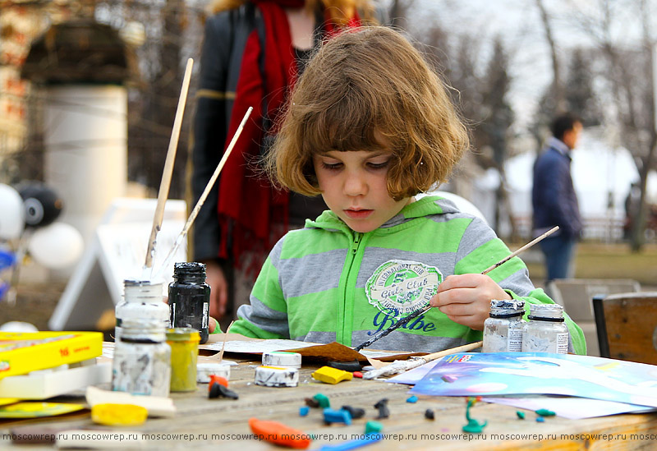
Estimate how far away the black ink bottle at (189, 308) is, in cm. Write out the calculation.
Endpoints: (203, 264), (200, 343)
Physical size: about 8.7 cm
Size in pixels = sqrt((203 - 200)^2 + (343 - 264)^2) = 79 px
Focal length: about 1840 px
Depth = focal length * physical size / size in pixels = 1840 * 8.7 / 79 = 202.6 cm
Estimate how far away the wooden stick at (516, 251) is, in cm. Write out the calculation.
Endpoints: (481, 273), (559, 226)
Physical size: about 9.9 cm
Size in pixels = sqrt((559 - 481)^2 + (273 - 226)^2) = 91 px
Depth = focal length * physical size / size in pixels = 1840 * 9.9 / 91 = 200.2 cm
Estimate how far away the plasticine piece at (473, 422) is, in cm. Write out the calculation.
Endpoints: (476, 398), (469, 433)
Physical size: about 3.2 cm
Size in pixels = sqrt((476 - 469)^2 + (433 - 398)^2) = 36 px
Depth = focal length * physical size / size in pixels = 1840 * 3.2 / 36 = 163.6 cm
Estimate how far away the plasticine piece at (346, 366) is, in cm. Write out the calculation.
Endpoints: (327, 365), (361, 365)
Physical size: about 3.5 cm
Size in pixels = 361 - 327 = 34 px
Depth = focal length * physical size / size in pixels = 1840 * 3.5 / 34 = 189.4 cm
